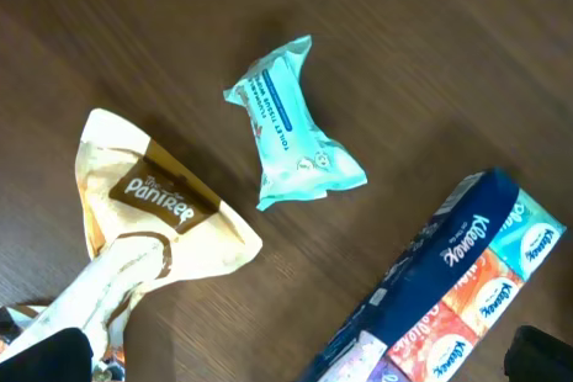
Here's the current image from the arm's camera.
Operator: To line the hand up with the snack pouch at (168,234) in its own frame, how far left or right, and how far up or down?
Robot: 9.9 centimetres to the left; 6.3 centimetres down.
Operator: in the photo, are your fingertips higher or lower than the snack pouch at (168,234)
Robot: Lower.
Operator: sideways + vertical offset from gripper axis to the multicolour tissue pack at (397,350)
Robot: 5.6 centimetres to the right; 13.1 centimetres down.
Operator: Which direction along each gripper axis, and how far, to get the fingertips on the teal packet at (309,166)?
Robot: 0.3 centimetres to the left; 2.6 centimetres down; 19.9 centimetres forward.
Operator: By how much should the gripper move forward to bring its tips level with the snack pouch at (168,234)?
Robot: 16.5 centimetres.
